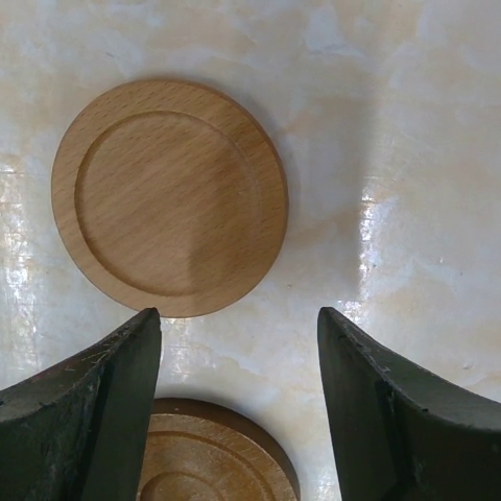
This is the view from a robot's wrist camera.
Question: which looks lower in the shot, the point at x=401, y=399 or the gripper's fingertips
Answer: The point at x=401, y=399.

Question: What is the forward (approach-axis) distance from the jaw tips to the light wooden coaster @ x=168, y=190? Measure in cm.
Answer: 4.6 centimetres.

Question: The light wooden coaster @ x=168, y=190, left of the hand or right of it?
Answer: Left.

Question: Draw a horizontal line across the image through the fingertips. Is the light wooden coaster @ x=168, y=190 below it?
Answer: No.

